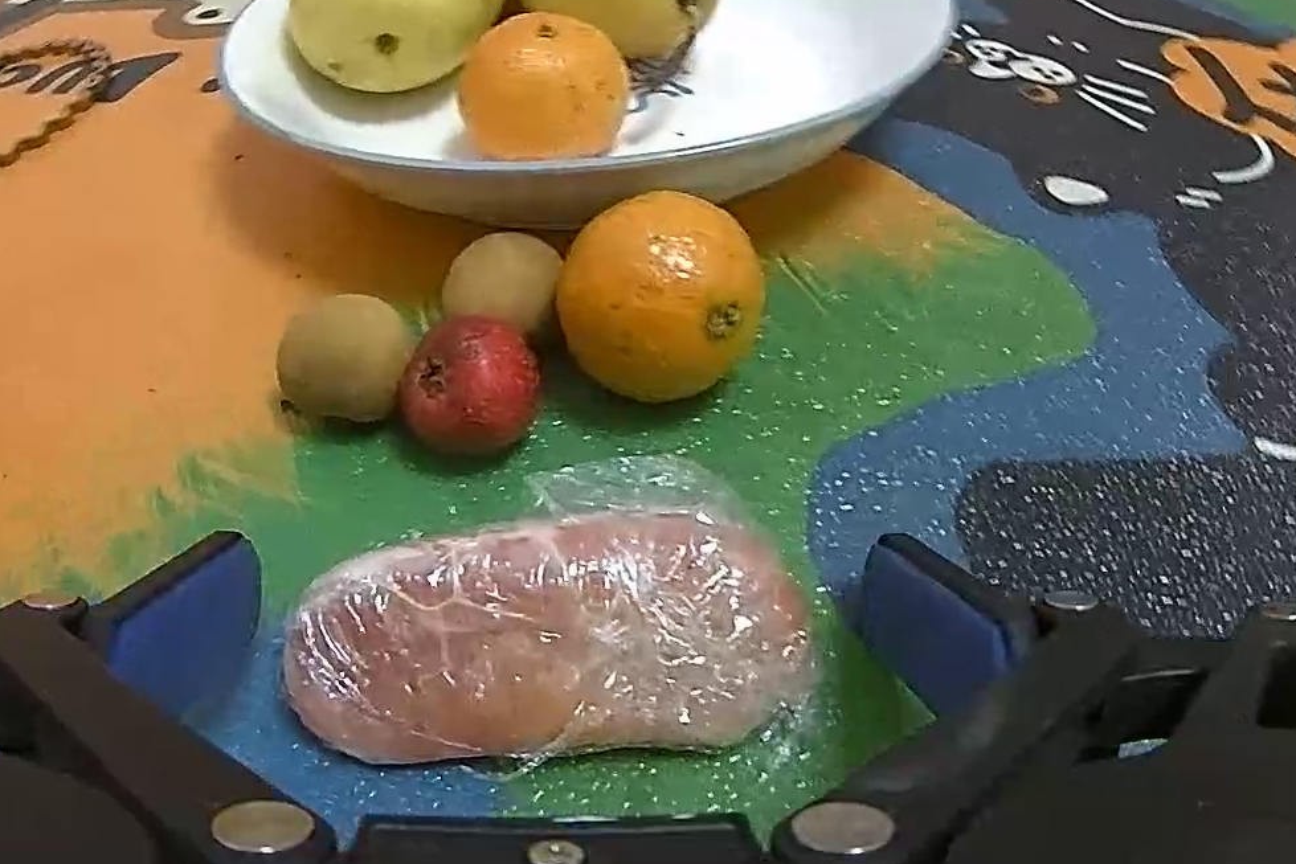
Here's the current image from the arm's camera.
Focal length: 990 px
white bowl visible? Answer: Yes.
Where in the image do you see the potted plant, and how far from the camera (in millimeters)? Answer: Not visible.
Locate a small orange and estimate the distance from the camera (millimeters). Answer: (544, 85), 232 millimeters
